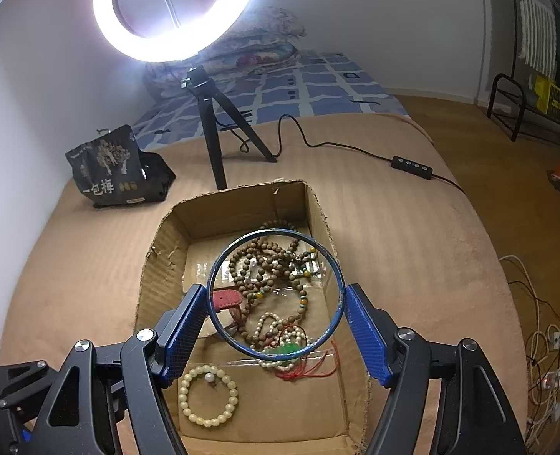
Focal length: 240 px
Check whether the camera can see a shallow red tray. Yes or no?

no

depth from camera for the point at (376, 69)
In centimetres, please. No need to be exact.

120 cm

Is a black tripod in the frame? Yes or no?

yes

Less than 71 cm from the camera: is that where the black snack bag is? Yes or no? Write 'none' for anything that's not in the picture.

yes

Is there a shallow cardboard box in this image? Yes or no?

yes

Can you see whether the point at (270, 79) or the point at (440, 261) is farther from the camera?

the point at (270, 79)

